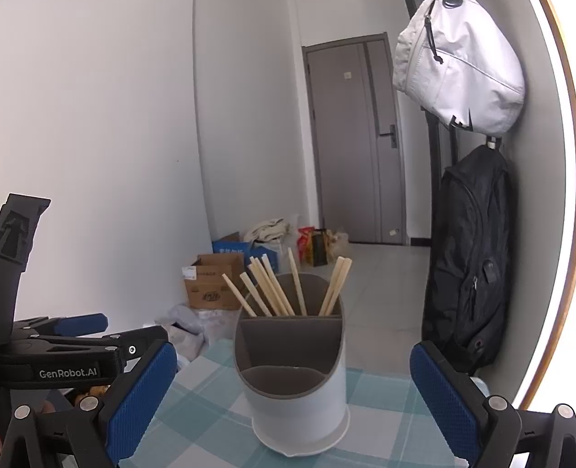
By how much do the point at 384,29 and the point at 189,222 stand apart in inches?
93.14

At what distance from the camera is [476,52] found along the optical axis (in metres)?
0.276

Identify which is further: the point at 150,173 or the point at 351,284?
the point at 351,284

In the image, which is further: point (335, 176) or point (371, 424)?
point (335, 176)

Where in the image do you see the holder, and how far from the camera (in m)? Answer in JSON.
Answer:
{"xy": [298, 394], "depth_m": 0.209}

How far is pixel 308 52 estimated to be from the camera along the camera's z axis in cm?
237.1

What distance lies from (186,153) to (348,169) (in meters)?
1.612

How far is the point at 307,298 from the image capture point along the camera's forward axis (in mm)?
294

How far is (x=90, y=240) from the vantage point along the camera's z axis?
889 mm

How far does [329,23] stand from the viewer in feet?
7.151

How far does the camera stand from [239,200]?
177.1cm

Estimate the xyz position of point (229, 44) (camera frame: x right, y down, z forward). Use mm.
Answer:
(-401, -1296, 1563)

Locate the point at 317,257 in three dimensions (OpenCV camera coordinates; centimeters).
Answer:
(22.0, 17.7, 207.6)

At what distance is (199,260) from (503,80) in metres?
1.375

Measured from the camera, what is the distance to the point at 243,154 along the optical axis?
178.0cm

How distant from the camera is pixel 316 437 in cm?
22.6

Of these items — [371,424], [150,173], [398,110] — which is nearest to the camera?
[371,424]

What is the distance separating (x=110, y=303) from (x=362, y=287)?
1.353 meters
